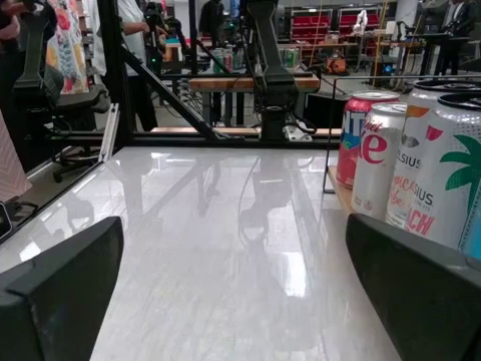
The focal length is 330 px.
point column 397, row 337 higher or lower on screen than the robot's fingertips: lower
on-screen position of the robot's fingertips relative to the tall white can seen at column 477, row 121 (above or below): below
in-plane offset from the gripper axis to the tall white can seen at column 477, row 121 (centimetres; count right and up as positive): [13.2, 2.6]
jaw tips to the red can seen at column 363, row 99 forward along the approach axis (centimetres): 31.1
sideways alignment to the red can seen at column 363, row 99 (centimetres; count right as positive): 18.5
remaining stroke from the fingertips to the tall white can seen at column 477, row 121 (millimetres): 72
